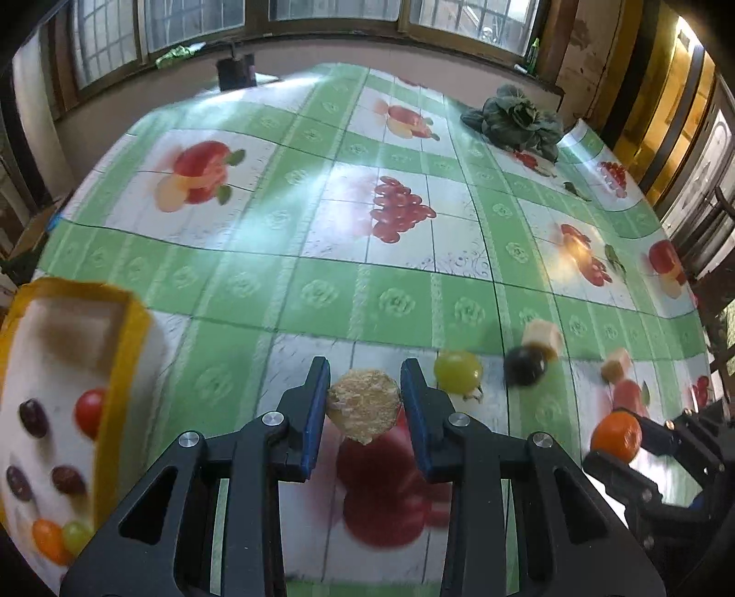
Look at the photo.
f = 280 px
Does the width of the fruit chunk exceed 67mm?
[1] No
[2] Yes
-> 1
What distance separates the yellow-rimmed tray from the camera?
[1] 67mm
[2] 99mm
-> 2
Report the depth value at the fruit chunk.
[1] 50mm
[2] 74mm
[3] 107mm
-> 3
